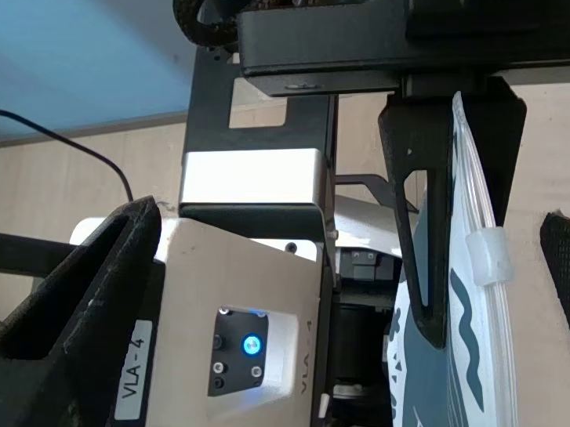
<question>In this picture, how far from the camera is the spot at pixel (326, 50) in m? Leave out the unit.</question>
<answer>0.14</answer>
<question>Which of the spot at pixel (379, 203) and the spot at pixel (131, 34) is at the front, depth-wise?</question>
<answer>spot at pixel (379, 203)</answer>
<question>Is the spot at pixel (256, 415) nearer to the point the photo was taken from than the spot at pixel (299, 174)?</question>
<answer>yep</answer>
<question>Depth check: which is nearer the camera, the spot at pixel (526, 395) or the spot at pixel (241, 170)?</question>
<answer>spot at pixel (526, 395)</answer>
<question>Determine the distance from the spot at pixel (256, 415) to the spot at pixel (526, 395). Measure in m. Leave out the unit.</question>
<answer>0.17</answer>
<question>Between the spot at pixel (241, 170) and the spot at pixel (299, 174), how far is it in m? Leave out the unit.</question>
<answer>0.06</answer>
